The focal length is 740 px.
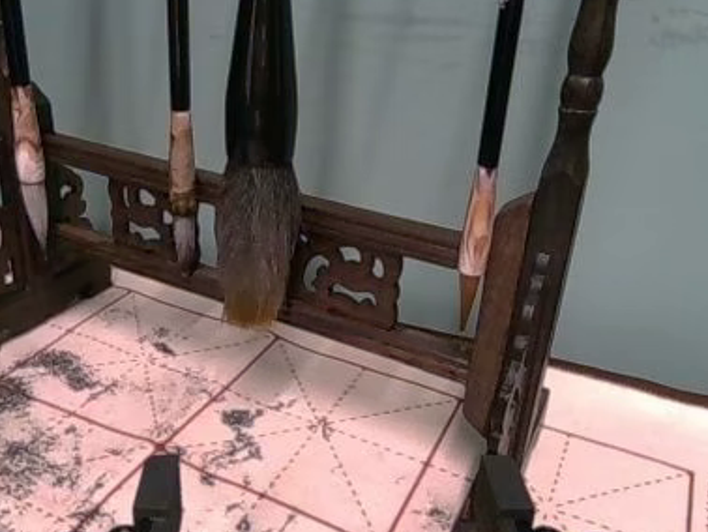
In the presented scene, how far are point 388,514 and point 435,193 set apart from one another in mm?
169

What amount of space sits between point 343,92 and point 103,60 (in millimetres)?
155

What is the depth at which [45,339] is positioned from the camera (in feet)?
1.23

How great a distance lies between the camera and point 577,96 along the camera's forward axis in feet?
0.74

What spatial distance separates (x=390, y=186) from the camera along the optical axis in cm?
39.6

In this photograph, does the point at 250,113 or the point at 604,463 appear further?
the point at 604,463

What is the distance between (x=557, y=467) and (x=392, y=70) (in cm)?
20.1

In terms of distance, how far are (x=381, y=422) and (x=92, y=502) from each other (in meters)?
0.13

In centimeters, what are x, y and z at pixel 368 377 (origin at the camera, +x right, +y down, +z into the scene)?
(0.6, 5.5, 36.6)

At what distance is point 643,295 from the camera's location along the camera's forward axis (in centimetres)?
37.1

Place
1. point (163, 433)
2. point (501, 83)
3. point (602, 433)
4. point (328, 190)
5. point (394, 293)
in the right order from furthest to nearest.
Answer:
point (328, 190)
point (602, 433)
point (163, 433)
point (394, 293)
point (501, 83)

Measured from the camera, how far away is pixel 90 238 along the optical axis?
34.7cm

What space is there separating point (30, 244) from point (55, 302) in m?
0.04

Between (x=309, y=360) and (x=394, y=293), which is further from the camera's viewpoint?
(x=309, y=360)

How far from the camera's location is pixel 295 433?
32.5 cm

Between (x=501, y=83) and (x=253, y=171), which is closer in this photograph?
(x=501, y=83)

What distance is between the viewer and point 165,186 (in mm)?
308

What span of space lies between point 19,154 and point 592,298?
284 mm

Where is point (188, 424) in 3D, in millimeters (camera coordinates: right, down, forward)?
(-74, 70, 325)

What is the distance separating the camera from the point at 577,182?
0.24m

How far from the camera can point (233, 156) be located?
0.26 meters

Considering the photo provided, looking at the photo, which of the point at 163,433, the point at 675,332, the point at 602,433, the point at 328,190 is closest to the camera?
the point at 163,433

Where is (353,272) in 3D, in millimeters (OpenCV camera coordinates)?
(-1, 2, 291)
